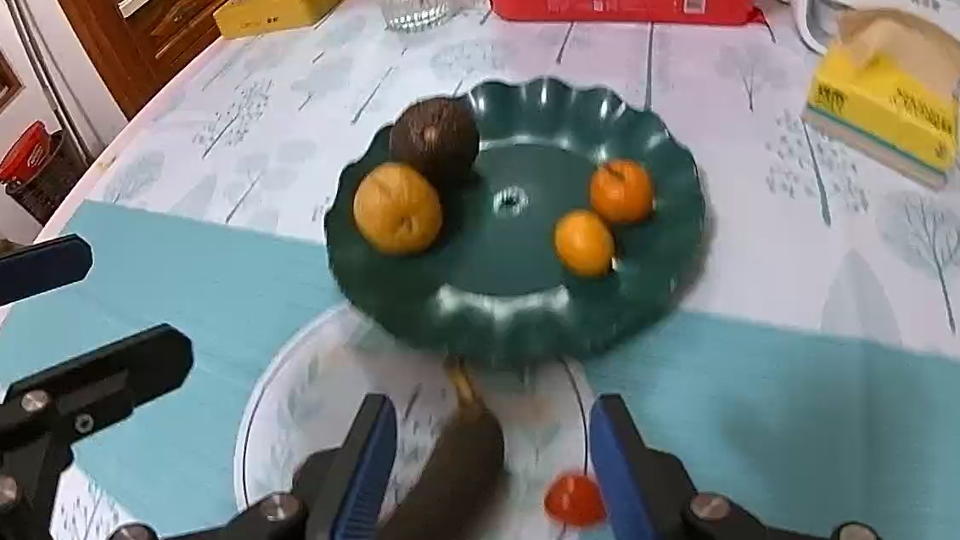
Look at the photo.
Suppose the camera sits at the origin with axes x right, y down, z forward. Where, in centimeters, is the avocado?
(-3.4, -8.4, 30.8)
